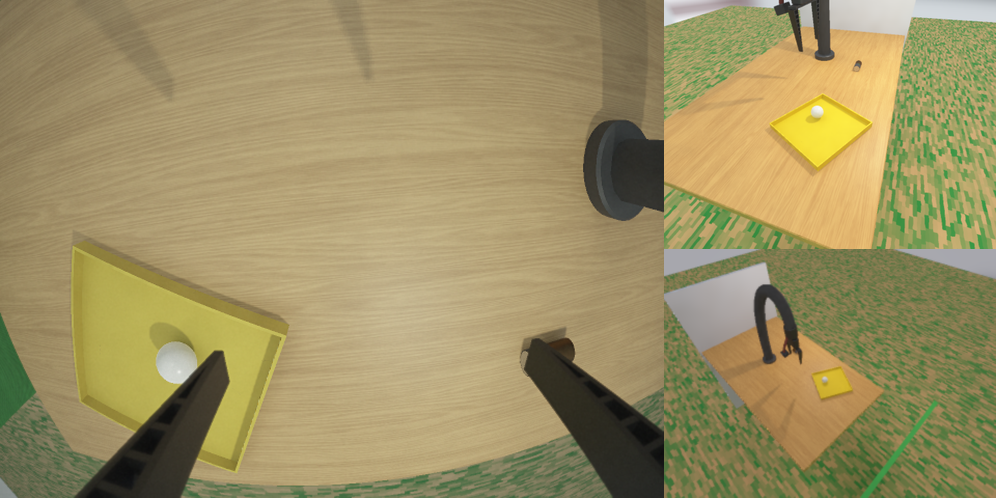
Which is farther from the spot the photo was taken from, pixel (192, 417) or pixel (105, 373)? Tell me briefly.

Given pixel (192, 417) and pixel (105, 373), the farther one from the lens is pixel (105, 373).

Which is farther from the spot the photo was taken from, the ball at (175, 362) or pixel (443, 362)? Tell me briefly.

Given the ball at (175, 362) and pixel (443, 362), the farther one from the lens is pixel (443, 362).

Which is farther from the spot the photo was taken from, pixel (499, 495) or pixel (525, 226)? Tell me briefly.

Given pixel (499, 495) and pixel (525, 226), the farther one from the lens is pixel (499, 495).

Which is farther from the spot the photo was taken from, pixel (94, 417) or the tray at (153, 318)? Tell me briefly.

Given pixel (94, 417) and the tray at (153, 318), the farther one from the lens is pixel (94, 417).

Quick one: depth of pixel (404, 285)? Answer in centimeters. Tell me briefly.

Seen from the camera, pixel (404, 285) lies at a depth of 24.2 cm.

